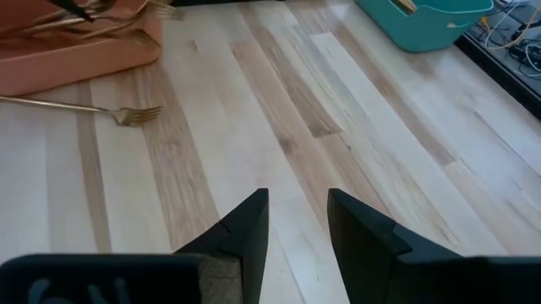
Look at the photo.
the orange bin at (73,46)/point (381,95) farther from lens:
point (381,95)
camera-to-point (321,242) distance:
257 mm
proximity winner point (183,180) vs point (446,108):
point (183,180)
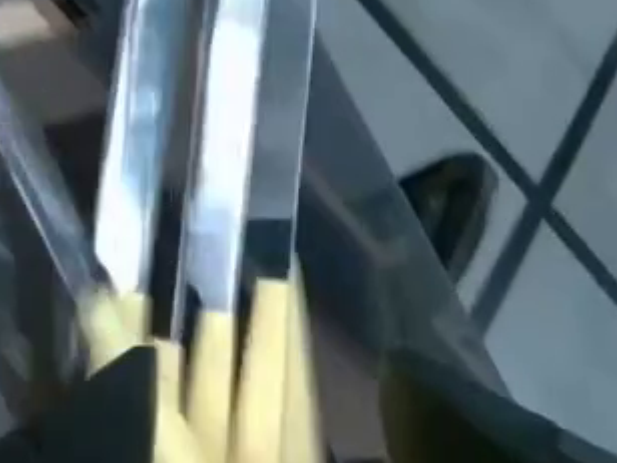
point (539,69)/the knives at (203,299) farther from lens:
point (539,69)
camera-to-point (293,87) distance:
186 mm
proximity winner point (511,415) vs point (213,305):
point (511,415)
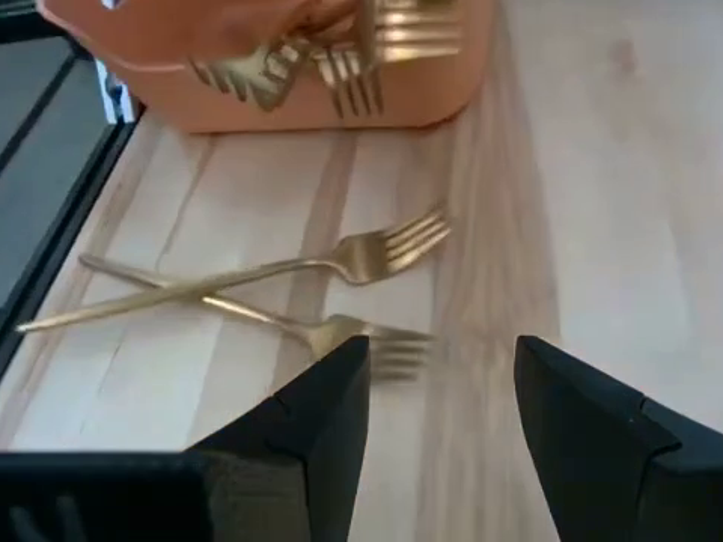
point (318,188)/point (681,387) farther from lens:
point (318,188)
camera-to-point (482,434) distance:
159 mm
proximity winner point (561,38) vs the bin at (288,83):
the bin at (288,83)
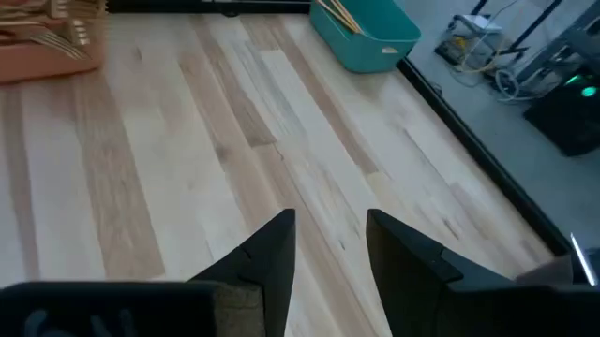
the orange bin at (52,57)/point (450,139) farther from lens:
point (450,139)
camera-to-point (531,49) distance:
2765 mm
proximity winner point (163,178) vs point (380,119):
point (163,178)
